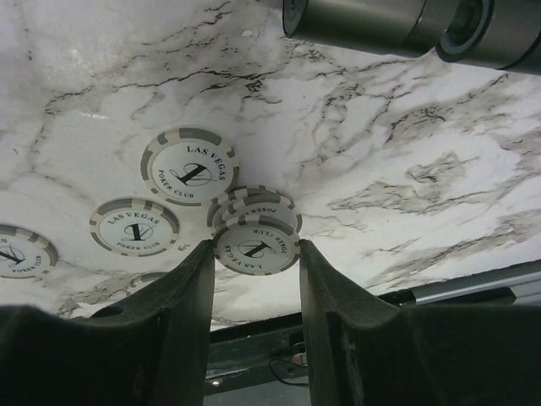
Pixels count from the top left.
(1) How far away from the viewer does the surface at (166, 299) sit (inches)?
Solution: Close to 3.3 in.
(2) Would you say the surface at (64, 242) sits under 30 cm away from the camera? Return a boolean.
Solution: true
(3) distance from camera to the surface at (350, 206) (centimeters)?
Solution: Estimated at 17.5 cm.
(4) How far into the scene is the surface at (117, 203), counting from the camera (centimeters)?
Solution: Roughly 14.8 cm from the viewpoint.
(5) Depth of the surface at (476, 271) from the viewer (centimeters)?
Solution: Roughly 25.2 cm from the viewpoint.
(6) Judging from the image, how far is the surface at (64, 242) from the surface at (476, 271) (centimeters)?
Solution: 27.5 cm or so.
